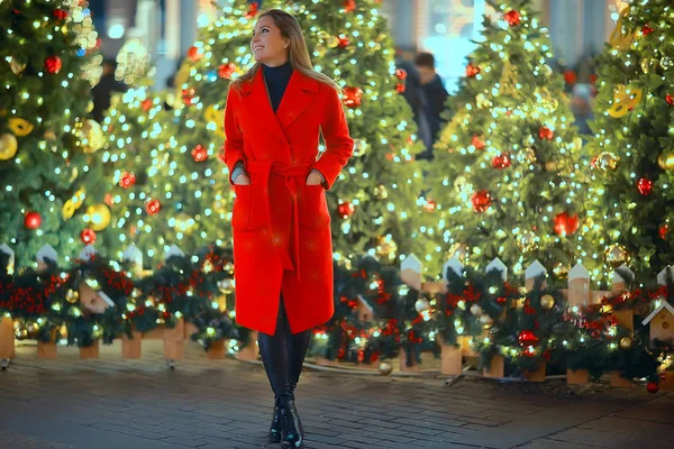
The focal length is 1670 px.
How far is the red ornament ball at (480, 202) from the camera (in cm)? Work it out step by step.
Endpoints: (481, 189), (481, 212)
True size ≈ 15.0 cm
Apparent size = 212 - 189 = 23 px
Depth = focal length · true size / apparent size = 1670 · 15.0 / 23 = 1089.1 cm
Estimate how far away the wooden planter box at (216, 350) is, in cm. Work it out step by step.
Endpoints: (217, 340), (217, 359)
True size ≈ 12.7 cm
Apparent size = 359 - 340 = 19 px
Depth = focal length · true size / apparent size = 1670 · 12.7 / 19 = 1116.3 cm
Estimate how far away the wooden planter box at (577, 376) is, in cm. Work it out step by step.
Endpoints: (566, 377), (589, 377)
True size ≈ 13.7 cm
Apparent size = 589 - 566 = 23 px
Depth = focal length · true size / apparent size = 1670 · 13.7 / 23 = 994.7 cm
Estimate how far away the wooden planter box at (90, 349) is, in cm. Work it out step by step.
Endpoints: (79, 349), (99, 349)
True size ≈ 13.0 cm
Apparent size = 99 - 79 = 20 px
Depth = focal length · true size / apparent size = 1670 · 13.0 / 20 = 1085.5 cm
